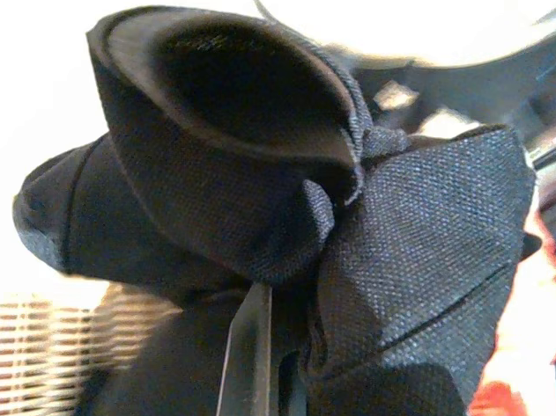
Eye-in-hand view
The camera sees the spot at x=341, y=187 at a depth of 3 inches.
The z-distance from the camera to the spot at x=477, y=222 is 3 inches.
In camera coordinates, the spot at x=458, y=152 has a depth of 3 inches.
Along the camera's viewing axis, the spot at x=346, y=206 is 3 inches out.
